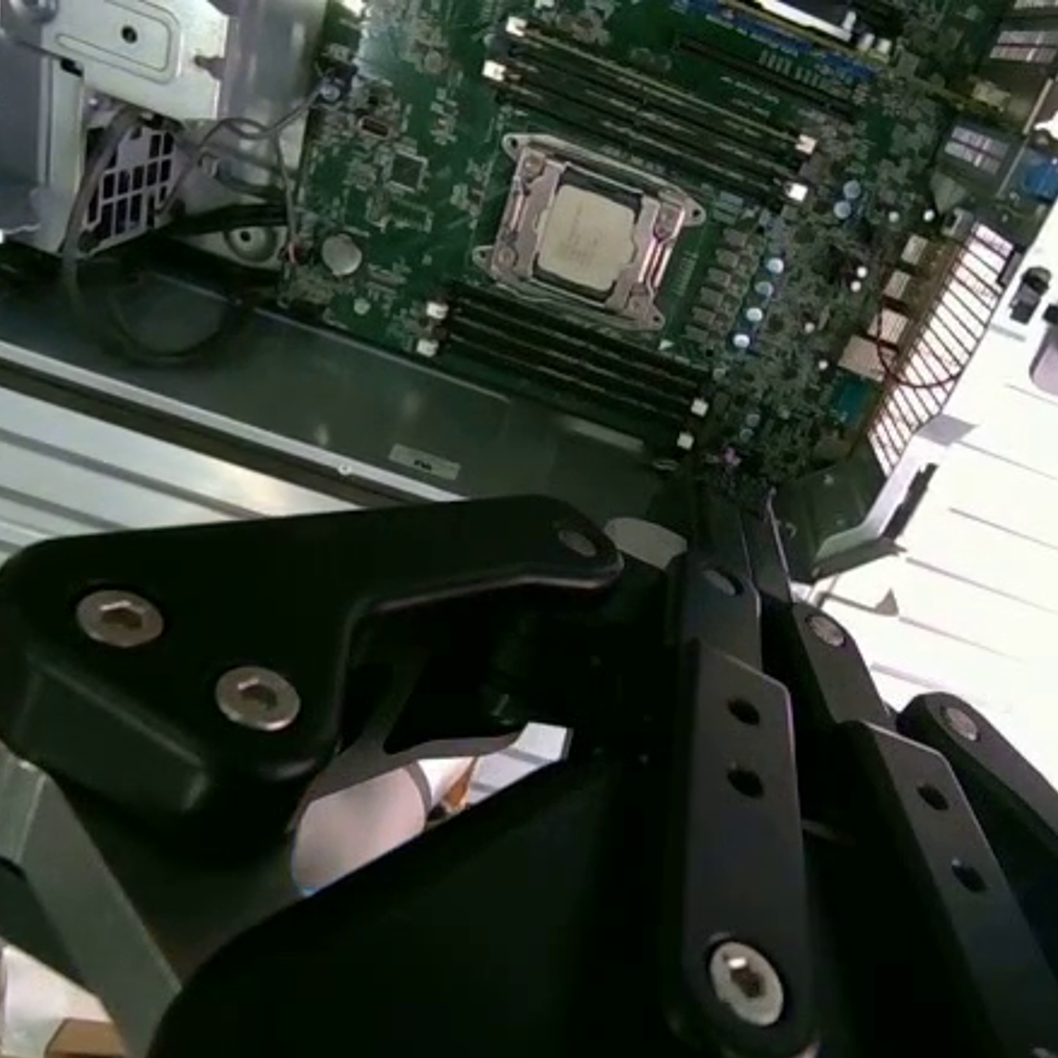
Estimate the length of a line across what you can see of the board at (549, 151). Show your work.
Physical size ≈ 28.6 cm
Edges: (322, 84), (897, 256)
Size in the image = √((897 - 322)² + (256 - 84)²) = 600 px
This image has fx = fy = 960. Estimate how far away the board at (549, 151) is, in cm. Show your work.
Depth = focal length × physical size / size in the image = 960 × 28.6 / 600 = 45.8 cm
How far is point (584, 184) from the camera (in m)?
0.46
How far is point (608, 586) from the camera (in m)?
0.12
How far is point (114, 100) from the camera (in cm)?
39.2
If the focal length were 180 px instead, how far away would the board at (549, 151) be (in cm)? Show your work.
Depth = focal length × physical size / size in the image = 180 × 28.6 / 600 = 8.6 cm
